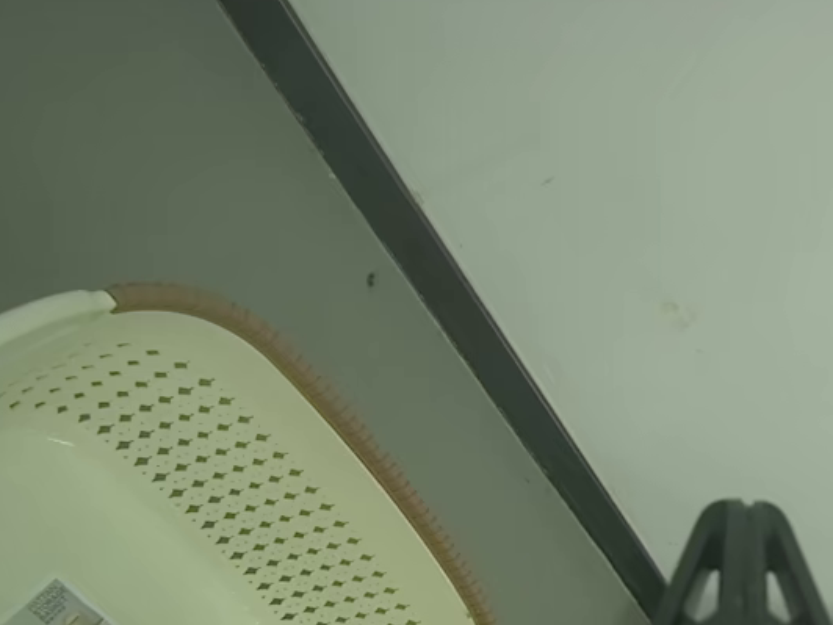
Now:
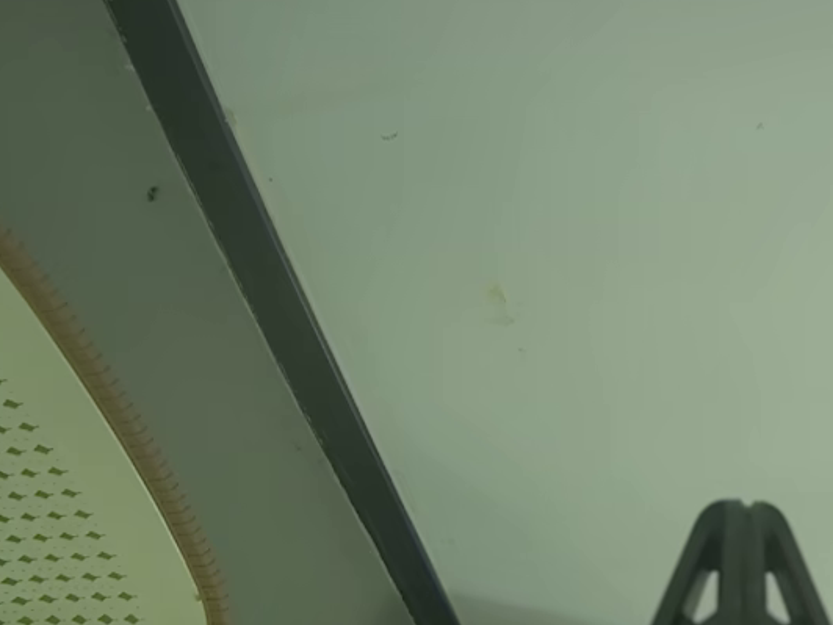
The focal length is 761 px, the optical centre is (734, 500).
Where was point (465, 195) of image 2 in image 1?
[625, 211]
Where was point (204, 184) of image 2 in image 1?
[408, 261]
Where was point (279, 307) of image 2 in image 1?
[487, 356]
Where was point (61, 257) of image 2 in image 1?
[311, 350]
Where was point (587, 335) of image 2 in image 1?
[761, 318]
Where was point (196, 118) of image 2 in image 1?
[391, 205]
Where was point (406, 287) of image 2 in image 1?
[589, 311]
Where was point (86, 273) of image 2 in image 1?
[332, 359]
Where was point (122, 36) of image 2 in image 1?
[321, 151]
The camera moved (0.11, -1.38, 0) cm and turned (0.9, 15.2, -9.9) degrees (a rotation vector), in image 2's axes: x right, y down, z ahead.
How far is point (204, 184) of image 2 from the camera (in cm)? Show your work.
Same point in image 1: (408, 261)
Lens distortion: too large to triangulate
Depth by eye: about 52.9 cm
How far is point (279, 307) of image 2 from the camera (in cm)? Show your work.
Same point in image 1: (487, 356)
Lens distortion: too large to triangulate
Depth by eye: about 58.0 cm
